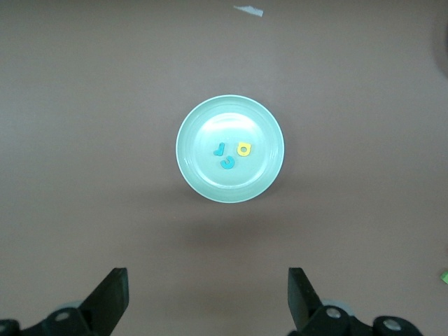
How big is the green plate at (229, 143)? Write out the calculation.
True size ≈ 19.7 cm
Opposite edges: (229, 95), (229, 202)
Size in the image = 202 - 95 = 107 px
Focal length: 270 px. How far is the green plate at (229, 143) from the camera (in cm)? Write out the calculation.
Depth = focal length * true size / size in the image = 270 * 19.7 / 107 = 49.7 cm
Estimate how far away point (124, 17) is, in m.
0.49
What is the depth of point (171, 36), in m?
0.49
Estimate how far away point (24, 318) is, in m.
0.56
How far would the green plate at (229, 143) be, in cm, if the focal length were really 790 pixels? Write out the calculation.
Depth = focal length * true size / size in the image = 790 * 19.7 / 107 = 145.4 cm
